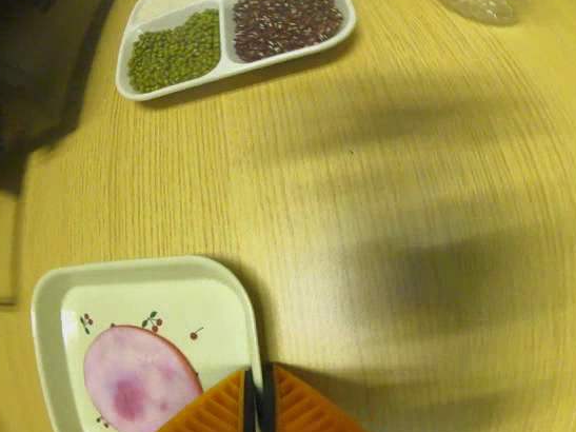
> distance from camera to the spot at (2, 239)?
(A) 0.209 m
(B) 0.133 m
A
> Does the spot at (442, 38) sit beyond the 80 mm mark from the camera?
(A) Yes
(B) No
A
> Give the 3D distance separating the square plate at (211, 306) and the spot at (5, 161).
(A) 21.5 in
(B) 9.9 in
B
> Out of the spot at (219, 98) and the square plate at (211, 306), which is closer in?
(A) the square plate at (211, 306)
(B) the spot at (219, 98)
A
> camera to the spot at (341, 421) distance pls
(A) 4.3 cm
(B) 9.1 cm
B
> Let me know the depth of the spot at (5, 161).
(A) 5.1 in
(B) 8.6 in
B
